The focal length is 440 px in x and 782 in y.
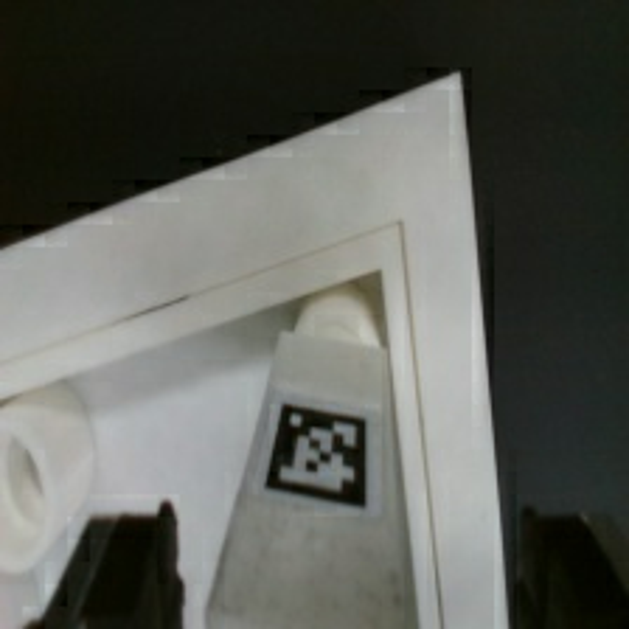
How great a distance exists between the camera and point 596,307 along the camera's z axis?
0.158 m

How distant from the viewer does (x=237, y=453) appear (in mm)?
170

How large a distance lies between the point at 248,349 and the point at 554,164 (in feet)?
0.375

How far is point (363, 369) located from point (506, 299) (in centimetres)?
7.3

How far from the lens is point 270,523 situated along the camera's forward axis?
0.258ft

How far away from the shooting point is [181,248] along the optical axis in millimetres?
136

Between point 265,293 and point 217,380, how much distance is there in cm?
4.1

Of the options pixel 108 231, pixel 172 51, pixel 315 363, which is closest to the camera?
pixel 315 363

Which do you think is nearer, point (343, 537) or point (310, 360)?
point (343, 537)

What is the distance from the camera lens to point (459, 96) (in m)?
0.128

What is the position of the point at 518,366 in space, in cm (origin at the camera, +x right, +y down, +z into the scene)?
(7.2, 1.2, 16.2)

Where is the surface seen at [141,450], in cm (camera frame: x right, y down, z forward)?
(-6.9, 3.1, 17.2)

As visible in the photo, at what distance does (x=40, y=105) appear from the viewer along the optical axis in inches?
6.44

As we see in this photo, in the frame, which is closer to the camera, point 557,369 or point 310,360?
point 310,360

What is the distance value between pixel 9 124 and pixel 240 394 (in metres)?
0.102

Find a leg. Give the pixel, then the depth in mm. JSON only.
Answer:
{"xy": [324, 422], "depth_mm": 99}

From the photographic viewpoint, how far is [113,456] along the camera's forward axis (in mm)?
173

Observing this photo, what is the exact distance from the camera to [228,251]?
136mm

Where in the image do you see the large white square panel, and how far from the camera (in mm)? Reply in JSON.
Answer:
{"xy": [169, 310], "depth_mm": 139}
